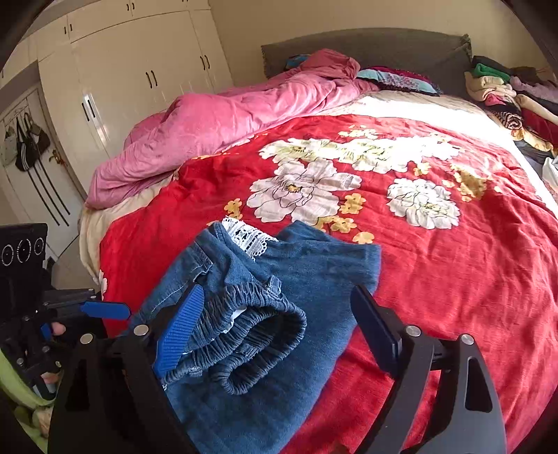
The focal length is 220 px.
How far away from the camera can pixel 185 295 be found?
95 millimetres

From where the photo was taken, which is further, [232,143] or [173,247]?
[232,143]

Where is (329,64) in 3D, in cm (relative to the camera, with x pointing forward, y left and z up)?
(115.3, -37.0, 116.9)

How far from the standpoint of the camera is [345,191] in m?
0.283

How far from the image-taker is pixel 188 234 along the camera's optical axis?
0.988ft

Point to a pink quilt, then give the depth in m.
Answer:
(216, 119), 0.537 m

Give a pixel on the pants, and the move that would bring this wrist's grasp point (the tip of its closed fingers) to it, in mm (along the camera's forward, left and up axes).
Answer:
(313, 265), offset (54, -31, 5)

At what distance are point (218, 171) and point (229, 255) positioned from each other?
0.943 feet

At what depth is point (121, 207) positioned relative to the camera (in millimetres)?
509

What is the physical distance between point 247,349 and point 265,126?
67.0cm

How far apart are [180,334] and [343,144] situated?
0.432 m

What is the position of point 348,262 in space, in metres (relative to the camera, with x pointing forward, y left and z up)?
(0.172, -0.060, -0.028)

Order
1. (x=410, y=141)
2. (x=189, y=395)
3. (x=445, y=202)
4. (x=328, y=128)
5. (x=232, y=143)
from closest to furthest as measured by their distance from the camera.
(x=189, y=395) < (x=445, y=202) < (x=410, y=141) < (x=328, y=128) < (x=232, y=143)

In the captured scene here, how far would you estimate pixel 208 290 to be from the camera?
16.0 cm

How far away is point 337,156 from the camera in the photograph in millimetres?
363

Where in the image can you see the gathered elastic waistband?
(251, 324)

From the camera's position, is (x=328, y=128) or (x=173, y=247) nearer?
(x=173, y=247)

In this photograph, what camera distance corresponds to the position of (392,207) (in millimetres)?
245

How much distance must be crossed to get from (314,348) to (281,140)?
0.425m

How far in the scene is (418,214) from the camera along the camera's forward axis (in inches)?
8.79
